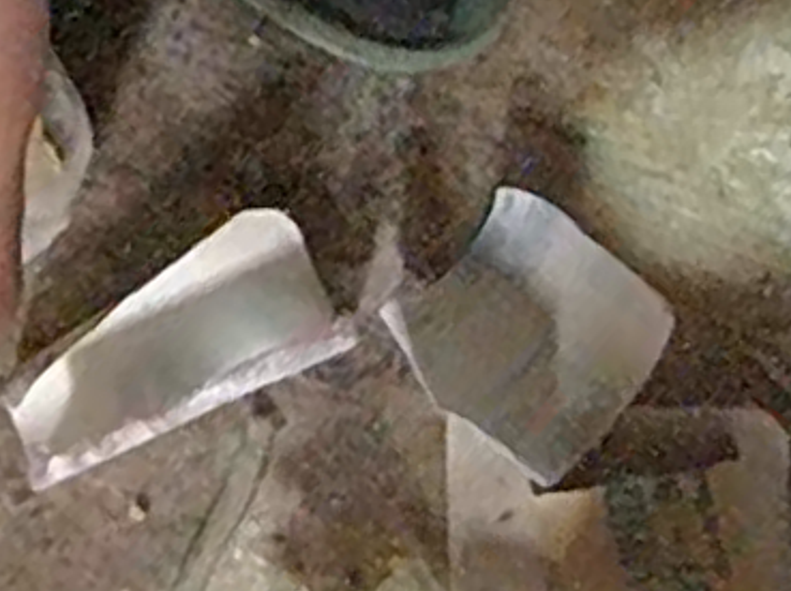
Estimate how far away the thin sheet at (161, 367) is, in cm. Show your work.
Opposite edges: (11, 421), (316, 269)
Real size ≈ 11.4 cm
Size in pixels = sqrt((316 - 11)^2 + (421 - 269)^2) = 341 px
Focal length ≈ 1290 px
Distance = focal length * real size / size in pixels = 1290 * 11.4 / 341 = 43.1 cm
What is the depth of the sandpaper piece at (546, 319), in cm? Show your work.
Opposite edges: (391, 299), (583, 462)
Real size ≈ 8.6 cm
Size in pixels = sqrt((583 - 391)^2 + (462 - 299)^2) = 252 px
Distance = focal length * real size / size in pixels = 1290 * 8.6 / 252 = 44.0 cm
